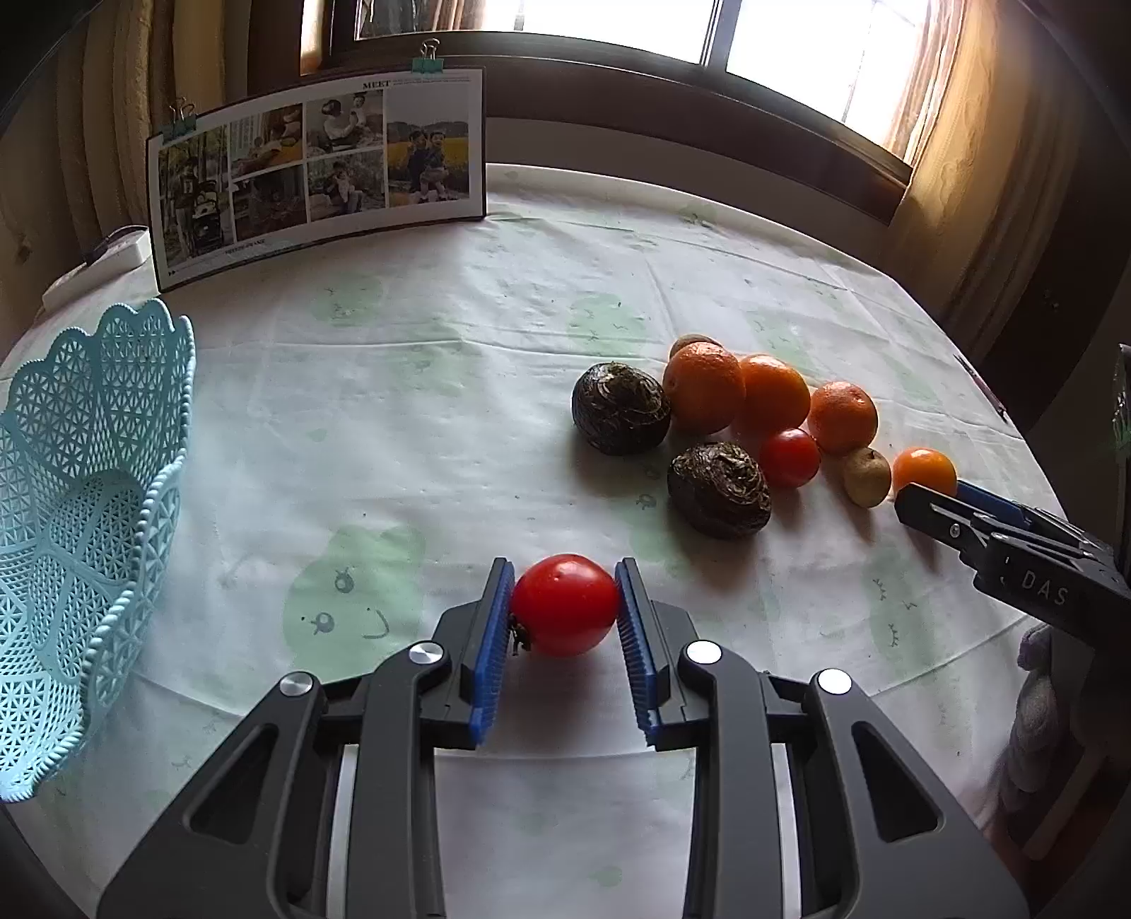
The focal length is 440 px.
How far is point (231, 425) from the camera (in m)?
0.156
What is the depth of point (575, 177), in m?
0.378
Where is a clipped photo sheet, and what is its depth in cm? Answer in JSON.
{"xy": [284, 170], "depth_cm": 22.9}
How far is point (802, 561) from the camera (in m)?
0.154
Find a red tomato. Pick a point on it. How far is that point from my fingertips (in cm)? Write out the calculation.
Where the fingertips would meet: pixel (560, 577), depth ~ 13.1 cm
Red tomato: pixel (567, 601), depth ~ 10.6 cm
Ahead = object depth - fingertip depth = 10.6 - 13.1 = -2.5 cm
Right of the fingertips ~ 0.2 cm
Down from the fingertips ~ 0.0 cm
Straight-line distance = sqrt(ahead**2 + right**2 + down**2) = sqrt((-2.5)**2 + 0.2**2 + 0.0**2) = 2.5 cm
